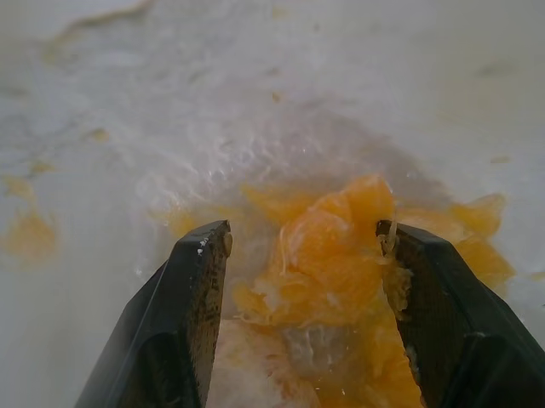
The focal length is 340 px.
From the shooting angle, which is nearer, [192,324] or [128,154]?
[192,324]

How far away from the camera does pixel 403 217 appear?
10.5 centimetres

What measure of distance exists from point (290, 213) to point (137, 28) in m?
0.089

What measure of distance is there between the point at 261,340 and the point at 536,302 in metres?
0.087

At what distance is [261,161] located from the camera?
0.378 ft

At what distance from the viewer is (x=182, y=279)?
70mm

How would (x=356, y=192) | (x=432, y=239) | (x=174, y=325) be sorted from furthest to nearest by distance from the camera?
(x=356, y=192) → (x=432, y=239) → (x=174, y=325)

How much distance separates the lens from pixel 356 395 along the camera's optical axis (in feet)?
0.326

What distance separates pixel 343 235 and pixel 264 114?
52 millimetres

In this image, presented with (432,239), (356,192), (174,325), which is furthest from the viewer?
(356,192)

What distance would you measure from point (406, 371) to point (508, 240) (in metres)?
0.054

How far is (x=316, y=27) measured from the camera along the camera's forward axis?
122mm

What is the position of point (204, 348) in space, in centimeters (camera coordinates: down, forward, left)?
(3.2, 7.4, 1.5)

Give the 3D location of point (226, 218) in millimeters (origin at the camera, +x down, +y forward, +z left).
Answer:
(4, 117, 16)

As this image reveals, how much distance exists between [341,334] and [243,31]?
111 millimetres

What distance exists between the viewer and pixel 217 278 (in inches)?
3.59

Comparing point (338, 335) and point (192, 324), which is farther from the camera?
point (338, 335)

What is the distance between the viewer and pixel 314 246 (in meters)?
0.096

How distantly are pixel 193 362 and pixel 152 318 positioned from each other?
0.040ft

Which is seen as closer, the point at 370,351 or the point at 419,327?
the point at 419,327

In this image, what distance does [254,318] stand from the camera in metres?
0.102

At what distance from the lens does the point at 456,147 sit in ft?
0.372

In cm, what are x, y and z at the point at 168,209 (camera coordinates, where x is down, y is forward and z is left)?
(0.1, 11.3, 3.5)
